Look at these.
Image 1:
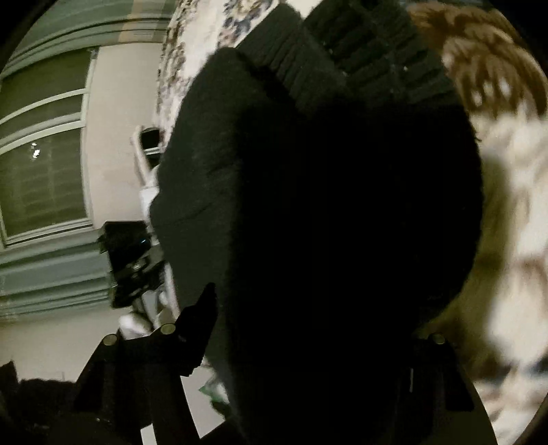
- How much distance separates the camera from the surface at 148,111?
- The surface at 148,111 lies at roughly 1048 millimeters from the camera.
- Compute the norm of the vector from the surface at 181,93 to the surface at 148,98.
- Between the surface at 181,93 and the surface at 148,98, the distance is 1017 millimeters.
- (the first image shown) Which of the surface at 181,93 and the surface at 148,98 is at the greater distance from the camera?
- Comparing the surface at 148,98 and the surface at 181,93, the more distant object is the surface at 148,98.
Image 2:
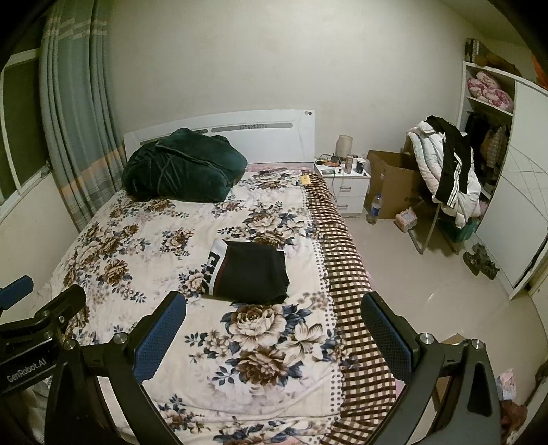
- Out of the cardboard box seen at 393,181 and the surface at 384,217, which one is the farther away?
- Seen from the camera, of the cardboard box seen at 393,181 and the surface at 384,217 the further one is the surface at 384,217.
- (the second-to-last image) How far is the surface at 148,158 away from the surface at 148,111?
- The 3D distance between the surface at 148,158 and the surface at 148,111 comes to 539 millimeters.
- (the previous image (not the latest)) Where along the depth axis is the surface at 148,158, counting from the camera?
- The picture puts the surface at 148,158 at a depth of 852 millimeters.
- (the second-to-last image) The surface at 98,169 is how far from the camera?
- The z-distance from the camera to the surface at 98,169 is 1096 millimeters.
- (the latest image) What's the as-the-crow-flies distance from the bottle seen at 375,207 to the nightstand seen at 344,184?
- Going straight from the bottle seen at 375,207 to the nightstand seen at 344,184 covers 381 millimeters.
